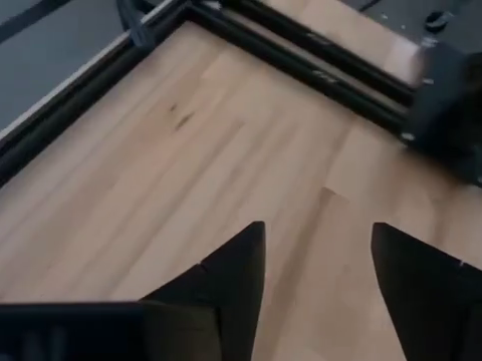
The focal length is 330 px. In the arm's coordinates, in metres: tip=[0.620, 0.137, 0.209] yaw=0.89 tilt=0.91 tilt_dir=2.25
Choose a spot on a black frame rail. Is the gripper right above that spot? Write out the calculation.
Black frame rail: at (0, 163)
Going straight down, the gripper lands at: (240, 323)
Gap right in the image ≈ -0.220 m
Gap up in the image ≈ 0.118 m
Image right, in the arm's axes = (cos(yaw), sin(yaw)) = (cos(0.89), sin(0.89)) = (0.629, 0.777)
Image up, in the arm's axes = (-sin(yaw), cos(yaw)) = (-0.777, 0.629)
Move = gap right × image right + gap up × image up = -0.220 × (0.629, 0.777) + 0.118 × (-0.777, 0.629) = (-0.230, -0.097) m
New position = tip + move = (0.620, 0.137) + (-0.230, -0.097) = (0.390, 0.040) m
Distance to move = √((-0.230)² + (-0.097)²) = 0.250 m
Lined up (within 0.02 m)? 0.250 ≥ 0.02, so no
